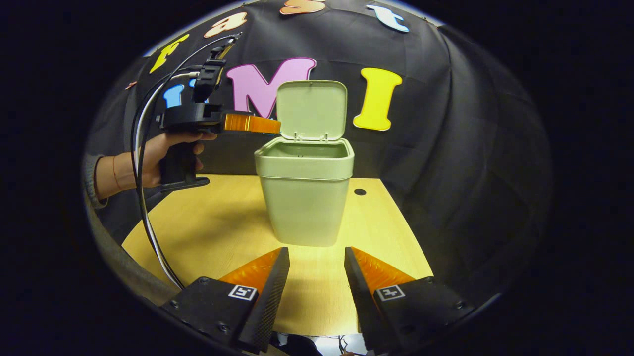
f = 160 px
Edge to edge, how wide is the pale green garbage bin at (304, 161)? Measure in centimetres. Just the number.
18.9
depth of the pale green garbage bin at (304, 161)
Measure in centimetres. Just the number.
28.0
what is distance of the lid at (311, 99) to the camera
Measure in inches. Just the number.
14.6
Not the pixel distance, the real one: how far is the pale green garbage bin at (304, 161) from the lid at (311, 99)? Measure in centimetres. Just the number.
22.9
